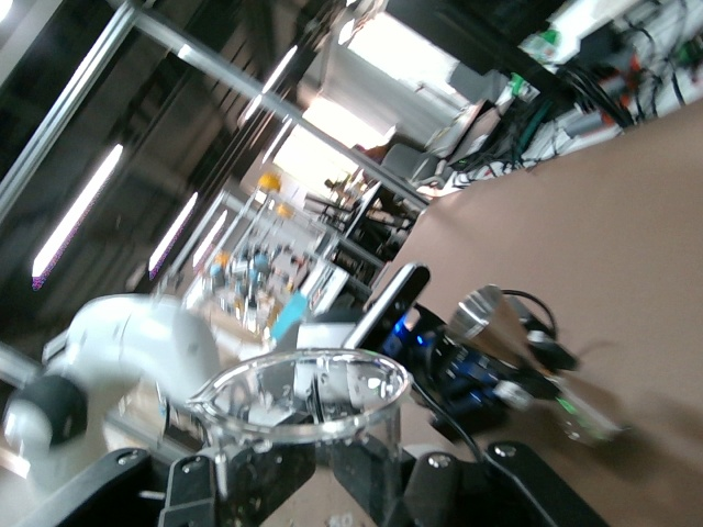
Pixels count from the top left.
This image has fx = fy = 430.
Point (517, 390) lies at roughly 29.6 cm from the camera.
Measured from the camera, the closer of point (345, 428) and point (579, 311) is point (345, 428).
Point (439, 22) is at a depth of 97.6 cm.
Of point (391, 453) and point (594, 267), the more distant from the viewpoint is point (594, 267).
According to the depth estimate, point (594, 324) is 43.8 cm from the camera.
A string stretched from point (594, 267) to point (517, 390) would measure 27.0 cm.
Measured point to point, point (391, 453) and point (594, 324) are 40.9 cm apart.
